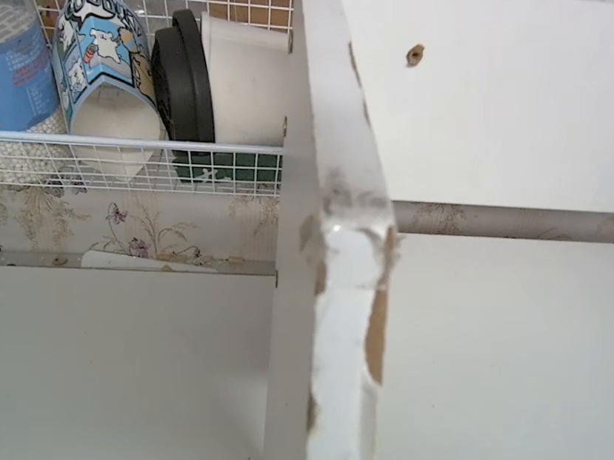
Operator: How much distance separates the camera from the spot at pixel (x=559, y=96)? Measure in cm.
Robot: 17.3 cm.
Operator: I'd like to know which is nearer the camera: the spot at pixel (x=575, y=452) or the spot at pixel (x=12, y=279).
Robot: The spot at pixel (x=575, y=452).
Operator: Give me the range from the camera to the spot at pixel (x=166, y=137). Measure in cm.
Robot: 29.3 cm.
Operator: Does the spot at pixel (x=398, y=197) or the spot at pixel (x=145, y=331) sit farther from the camera?
Robot: The spot at pixel (x=145, y=331).
Operator: Depth estimate for the spot at pixel (x=15, y=231), please. Measure in cm.
Robot: 55.4 cm.
